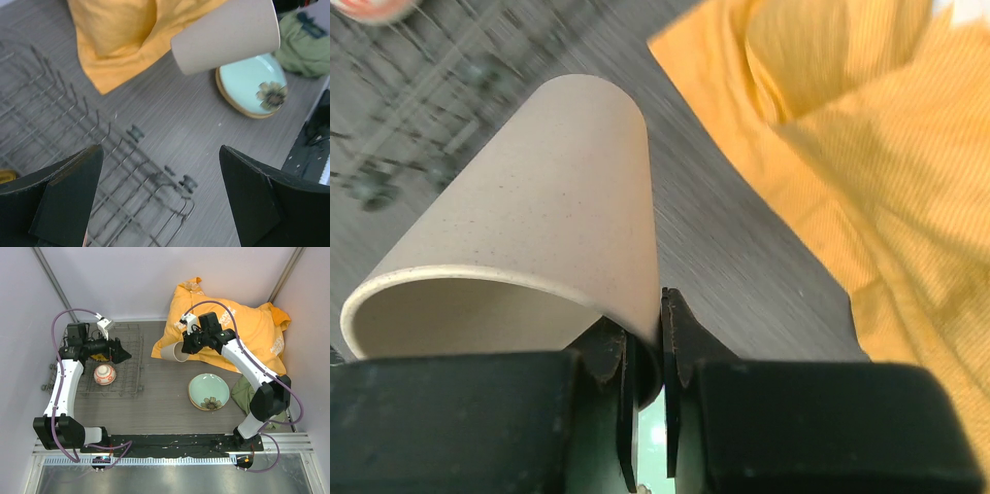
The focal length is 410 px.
the cup at (526, 247) camera distance: 90 mm.
point (416, 238) distance to camera: 95 mm.
d(the cup at (526, 247), point (384, 99)): 406 mm.
point (593, 273) depth estimate: 93 mm.
point (556, 235) or point (946, 219) farther away: Point (946, 219).
